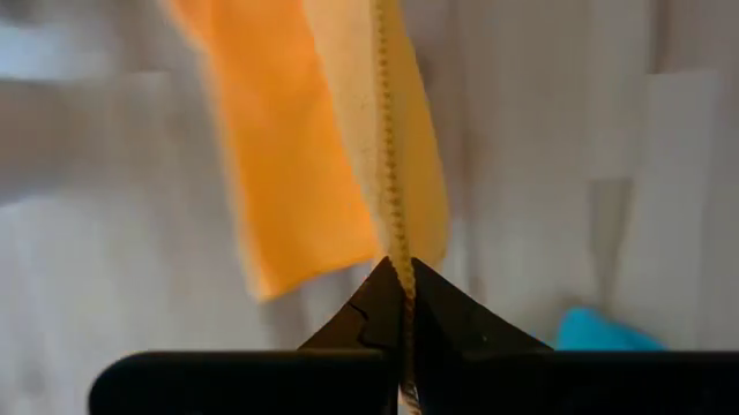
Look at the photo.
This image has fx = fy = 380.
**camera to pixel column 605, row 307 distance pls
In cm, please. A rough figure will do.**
29 centimeters

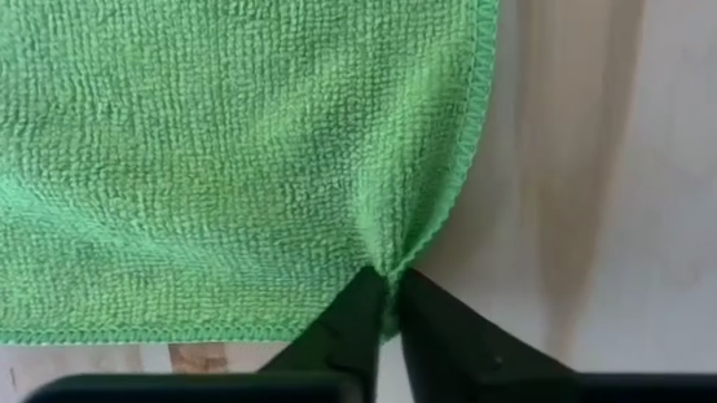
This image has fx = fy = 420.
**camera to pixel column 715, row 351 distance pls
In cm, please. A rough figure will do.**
11 centimeters

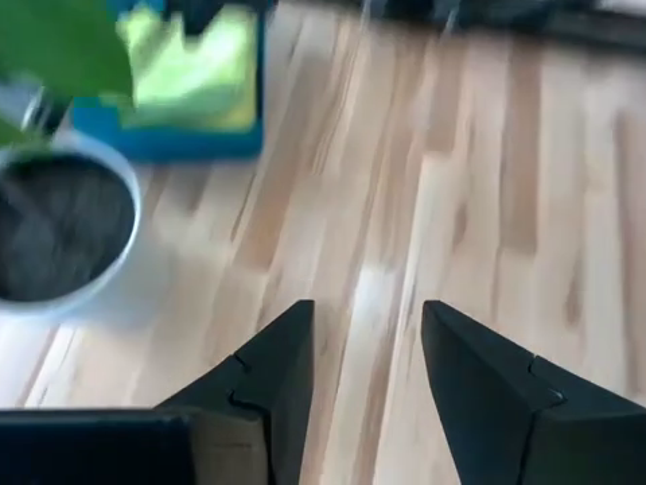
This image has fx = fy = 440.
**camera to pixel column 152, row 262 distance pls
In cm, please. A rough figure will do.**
36 centimeters

